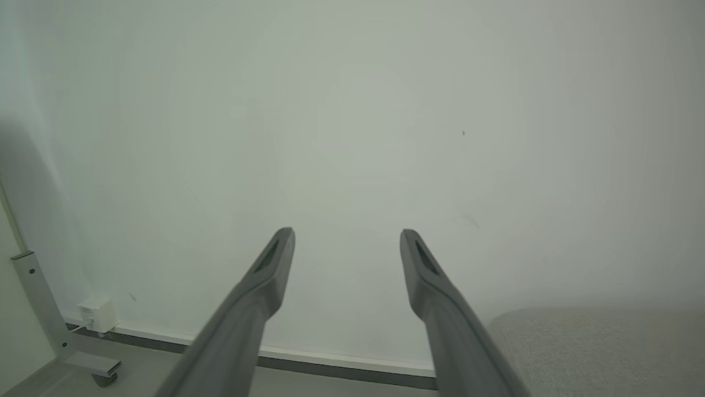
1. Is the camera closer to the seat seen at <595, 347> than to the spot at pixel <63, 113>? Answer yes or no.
yes
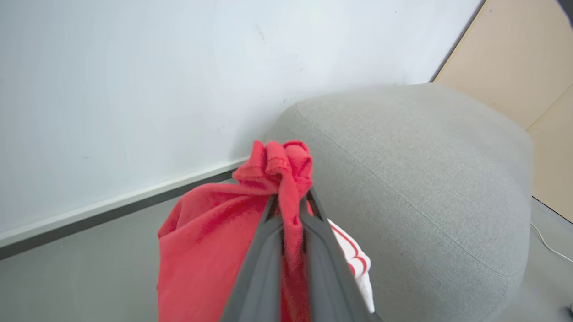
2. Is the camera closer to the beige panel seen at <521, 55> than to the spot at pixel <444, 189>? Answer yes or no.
no
